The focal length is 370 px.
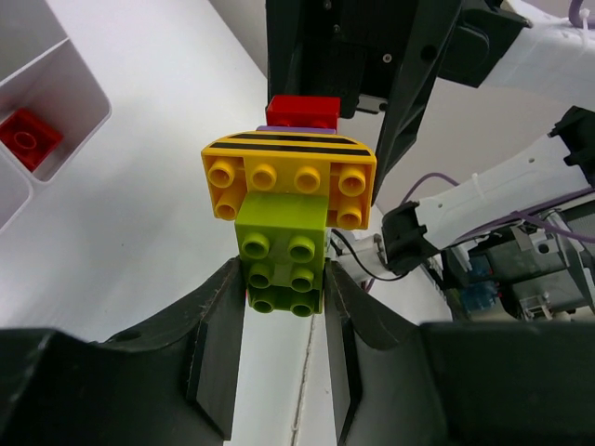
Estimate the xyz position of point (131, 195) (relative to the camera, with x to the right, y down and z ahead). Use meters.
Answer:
(-0.157, -0.026, 0.336)

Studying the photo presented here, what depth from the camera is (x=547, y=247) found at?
90.8 centimetres

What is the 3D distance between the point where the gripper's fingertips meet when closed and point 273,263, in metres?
0.01

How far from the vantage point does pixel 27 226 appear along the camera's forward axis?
0.26m

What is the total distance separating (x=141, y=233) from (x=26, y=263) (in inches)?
3.77

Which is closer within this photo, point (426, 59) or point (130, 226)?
point (426, 59)

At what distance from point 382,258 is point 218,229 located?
0.27 m

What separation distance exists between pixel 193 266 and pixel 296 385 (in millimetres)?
184

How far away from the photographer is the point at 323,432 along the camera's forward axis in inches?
16.46

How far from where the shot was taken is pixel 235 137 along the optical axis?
0.14m

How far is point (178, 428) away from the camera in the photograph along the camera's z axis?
0.229 ft

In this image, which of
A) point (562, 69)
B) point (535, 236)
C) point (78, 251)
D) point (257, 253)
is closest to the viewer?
point (257, 253)

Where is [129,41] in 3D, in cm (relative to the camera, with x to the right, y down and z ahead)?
(-19.7, -20.9, 41.5)

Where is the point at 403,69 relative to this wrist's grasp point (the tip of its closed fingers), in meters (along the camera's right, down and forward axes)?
(0.059, -0.098, 0.037)

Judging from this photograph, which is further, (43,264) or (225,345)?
(43,264)

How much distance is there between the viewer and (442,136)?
2.452 feet

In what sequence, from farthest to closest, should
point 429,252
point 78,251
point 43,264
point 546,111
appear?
point 546,111 → point 429,252 → point 78,251 → point 43,264

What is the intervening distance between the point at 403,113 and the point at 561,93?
0.775 feet

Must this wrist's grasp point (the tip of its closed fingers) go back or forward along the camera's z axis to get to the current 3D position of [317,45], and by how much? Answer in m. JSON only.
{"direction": "forward", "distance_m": 0.053}

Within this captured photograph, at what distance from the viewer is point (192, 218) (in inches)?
15.33

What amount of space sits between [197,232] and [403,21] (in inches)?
11.07

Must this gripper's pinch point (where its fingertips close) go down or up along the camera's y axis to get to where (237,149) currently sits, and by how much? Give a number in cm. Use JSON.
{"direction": "up", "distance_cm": 4.6}

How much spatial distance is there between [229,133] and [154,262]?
244 millimetres

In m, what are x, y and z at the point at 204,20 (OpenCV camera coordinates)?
(-0.153, -0.323, 0.576)

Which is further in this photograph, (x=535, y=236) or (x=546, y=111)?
(x=535, y=236)

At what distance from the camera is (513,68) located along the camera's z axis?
29.9 cm

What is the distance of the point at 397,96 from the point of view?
18.8 centimetres
